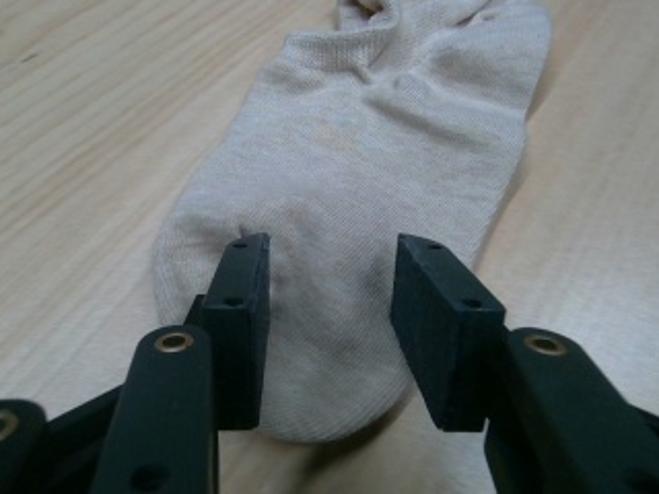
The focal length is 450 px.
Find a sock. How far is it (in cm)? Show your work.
Pixel: (367, 153)
Endpoints: (232, 130), (474, 257)
Size in the image = sqrt((474 - 232)^2 + (257 - 130)^2) = 273 px
Real size ≈ 7.6 cm
Distance = focal length * real size / size in the image = 450 * 7.6 / 273 = 12.5 cm
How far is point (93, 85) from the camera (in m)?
0.151
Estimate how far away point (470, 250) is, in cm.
10.6
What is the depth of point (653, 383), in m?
0.105
